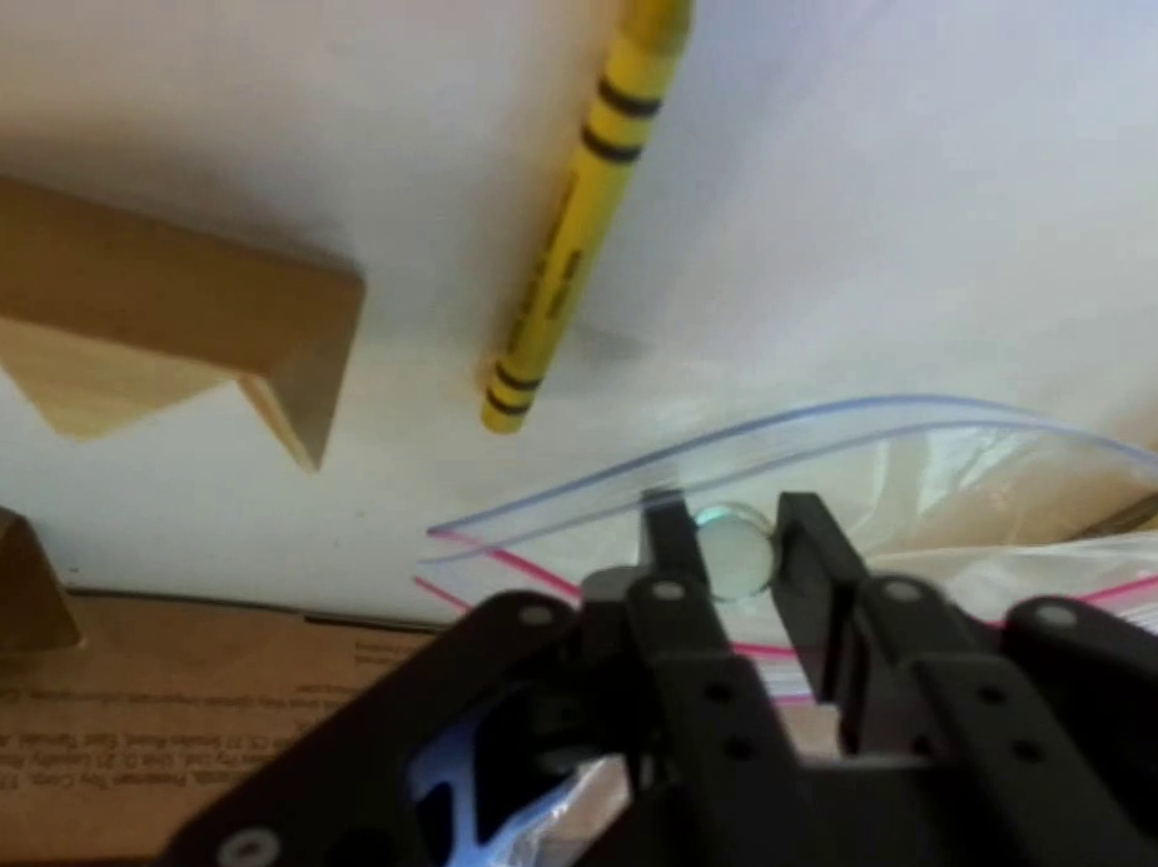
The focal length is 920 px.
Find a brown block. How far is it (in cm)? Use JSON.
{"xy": [124, 310], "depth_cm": 10.6}
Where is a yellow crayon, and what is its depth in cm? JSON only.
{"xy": [525, 360], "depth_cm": 14.2}
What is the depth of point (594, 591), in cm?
14.0
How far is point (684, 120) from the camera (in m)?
0.12
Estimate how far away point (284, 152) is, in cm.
11.1
